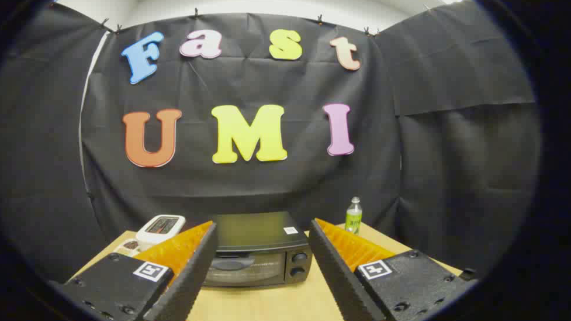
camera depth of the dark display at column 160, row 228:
44.6 cm
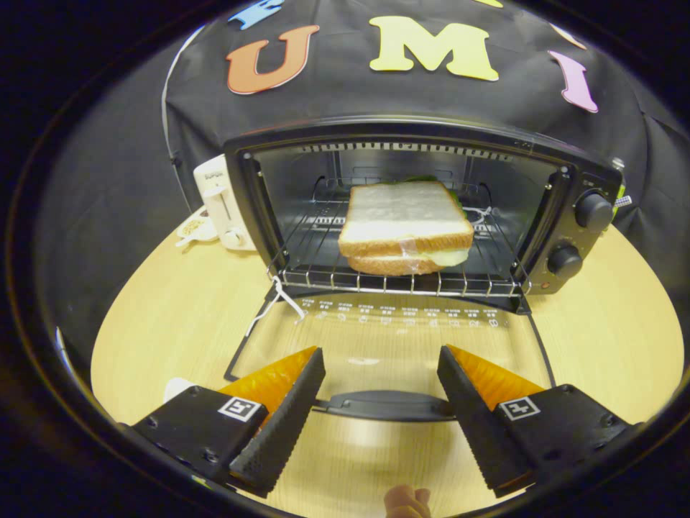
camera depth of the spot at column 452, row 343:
17.6 cm
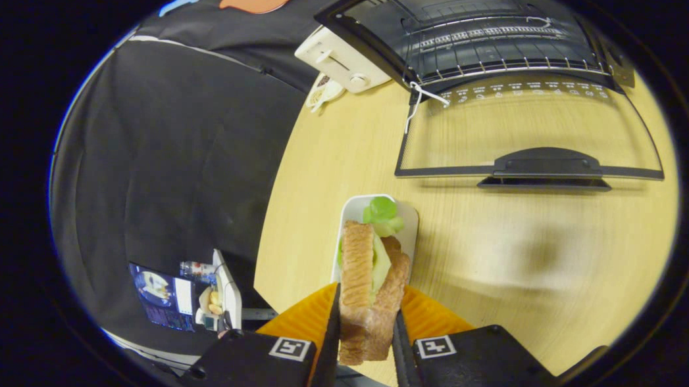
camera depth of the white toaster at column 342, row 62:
24.6 cm
